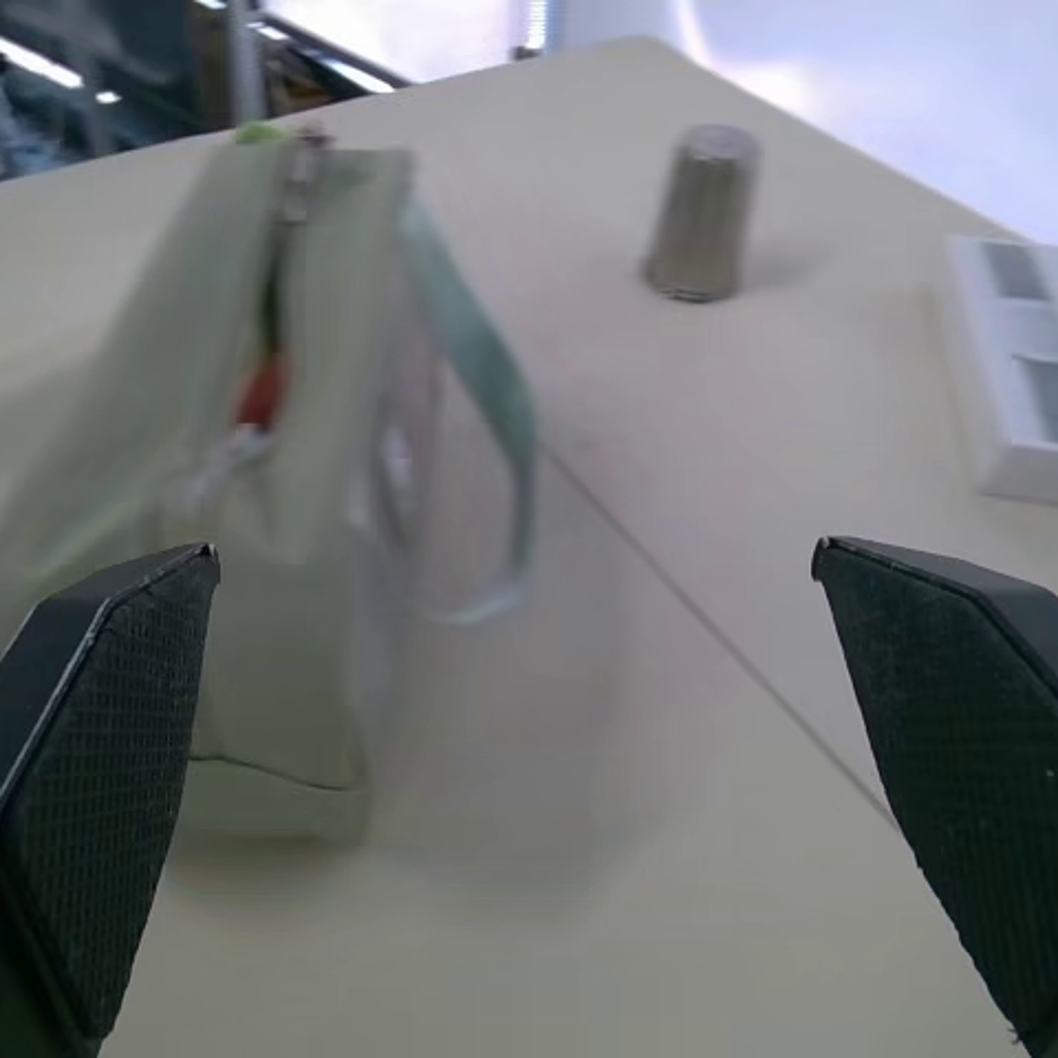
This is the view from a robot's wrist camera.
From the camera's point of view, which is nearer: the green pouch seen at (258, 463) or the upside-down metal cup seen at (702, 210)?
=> The green pouch.
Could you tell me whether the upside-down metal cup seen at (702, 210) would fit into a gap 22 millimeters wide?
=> No.
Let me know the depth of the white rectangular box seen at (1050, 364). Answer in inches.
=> 16.9 inches.
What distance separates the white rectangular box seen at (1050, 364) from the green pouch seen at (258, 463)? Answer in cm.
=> 40.8 centimeters.
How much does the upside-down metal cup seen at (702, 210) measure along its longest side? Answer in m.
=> 0.096 meters.
